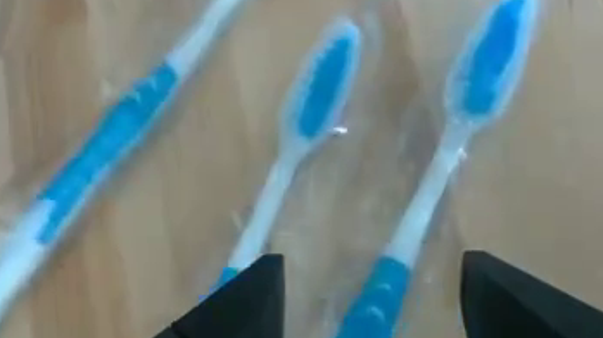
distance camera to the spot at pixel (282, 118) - 13.8 centimetres
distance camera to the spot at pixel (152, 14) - 15.7 centimetres
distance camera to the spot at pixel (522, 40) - 12.1 centimetres
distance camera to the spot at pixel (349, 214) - 12.9 centimetres
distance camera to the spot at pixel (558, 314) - 7.5 centimetres
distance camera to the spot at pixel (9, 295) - 16.0 centimetres
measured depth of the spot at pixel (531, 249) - 11.6 centimetres
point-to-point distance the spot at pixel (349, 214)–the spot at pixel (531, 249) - 4.0 centimetres
